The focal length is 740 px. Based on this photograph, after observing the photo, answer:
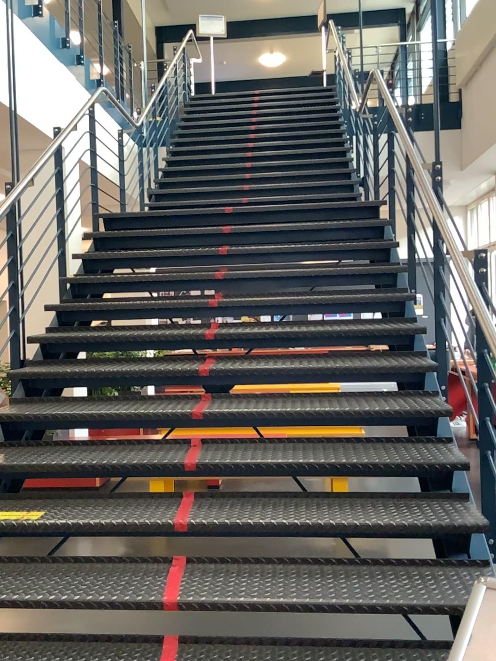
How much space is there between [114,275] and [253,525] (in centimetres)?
222

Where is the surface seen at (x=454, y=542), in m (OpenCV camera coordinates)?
(0.77, 0.79, 2.79)

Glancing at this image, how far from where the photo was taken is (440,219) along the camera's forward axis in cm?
316

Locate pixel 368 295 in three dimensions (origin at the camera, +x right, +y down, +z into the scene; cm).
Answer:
(71, -21, 443)

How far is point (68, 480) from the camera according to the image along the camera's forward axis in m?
3.23

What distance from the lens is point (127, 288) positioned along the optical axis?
14.9ft

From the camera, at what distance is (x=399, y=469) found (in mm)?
3175

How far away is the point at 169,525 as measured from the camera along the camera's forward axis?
297 cm

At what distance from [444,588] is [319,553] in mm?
470

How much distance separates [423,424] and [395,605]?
103cm

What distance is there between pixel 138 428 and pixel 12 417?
0.69 metres

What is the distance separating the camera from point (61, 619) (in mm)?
2550

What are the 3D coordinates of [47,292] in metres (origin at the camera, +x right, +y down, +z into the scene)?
(-1.20, -0.23, 4.37)

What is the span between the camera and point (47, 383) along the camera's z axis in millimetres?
3764

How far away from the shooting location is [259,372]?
3.74m

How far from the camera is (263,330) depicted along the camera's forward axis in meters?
4.13

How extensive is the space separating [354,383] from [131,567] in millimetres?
1443
